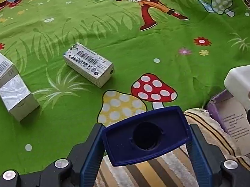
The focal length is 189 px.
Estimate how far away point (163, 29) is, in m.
0.347
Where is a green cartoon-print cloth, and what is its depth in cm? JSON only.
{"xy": [87, 19], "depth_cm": 34.7}
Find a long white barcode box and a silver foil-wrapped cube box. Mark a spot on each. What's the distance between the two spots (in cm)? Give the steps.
Long white barcode box: at (88, 64), depth ≈ 24.8 cm
Silver foil-wrapped cube box: at (17, 99), depth ≈ 19.3 cm
Difference in the image plane ≈ 9.2 cm
Depth difference = 24.8 − 19.3 = 5.5 cm
Total distance = √(difference in the image plane² + depth difference²) = √(9.2² + 5.5²) = 10.7 cm
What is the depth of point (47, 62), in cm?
27.3
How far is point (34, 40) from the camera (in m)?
0.300
